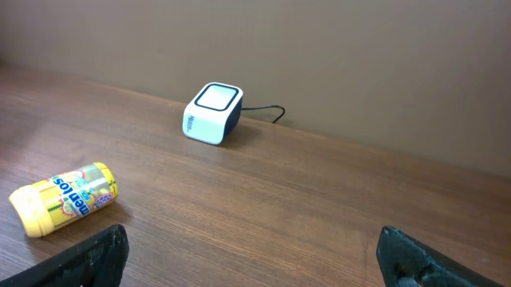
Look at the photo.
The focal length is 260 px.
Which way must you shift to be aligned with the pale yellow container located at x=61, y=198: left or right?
Left, judging by the image.

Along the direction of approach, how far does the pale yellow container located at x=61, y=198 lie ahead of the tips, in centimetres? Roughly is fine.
15 centimetres more.

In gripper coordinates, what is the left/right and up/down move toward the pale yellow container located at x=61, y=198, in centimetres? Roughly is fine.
Move 21 centimetres left and 10 centimetres down.

